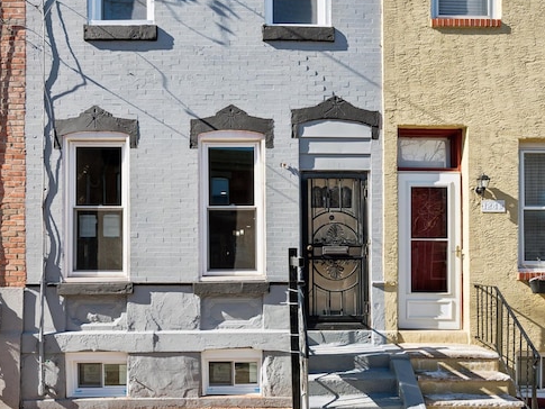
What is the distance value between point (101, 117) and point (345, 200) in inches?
120

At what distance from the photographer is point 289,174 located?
6567mm

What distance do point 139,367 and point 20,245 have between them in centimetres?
200

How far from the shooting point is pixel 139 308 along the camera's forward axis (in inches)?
254

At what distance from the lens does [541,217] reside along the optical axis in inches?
272

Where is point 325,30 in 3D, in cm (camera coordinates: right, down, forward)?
(63, -206, 661)

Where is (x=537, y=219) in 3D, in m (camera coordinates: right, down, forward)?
(3.24, 0.19, 6.92)

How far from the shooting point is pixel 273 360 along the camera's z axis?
6.48 metres

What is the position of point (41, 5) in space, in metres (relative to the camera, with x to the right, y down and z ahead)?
(-2.74, -2.36, 6.42)

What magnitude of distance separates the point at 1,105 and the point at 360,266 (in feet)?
15.3

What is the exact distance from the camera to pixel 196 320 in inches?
255

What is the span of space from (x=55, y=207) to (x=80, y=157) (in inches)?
26.1

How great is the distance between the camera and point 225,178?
21.9 feet

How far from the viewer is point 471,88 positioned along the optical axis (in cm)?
670

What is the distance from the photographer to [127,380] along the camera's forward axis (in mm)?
6405

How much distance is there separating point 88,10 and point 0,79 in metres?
1.31

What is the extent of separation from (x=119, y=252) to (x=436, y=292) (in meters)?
3.88

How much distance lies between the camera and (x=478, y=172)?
669 cm
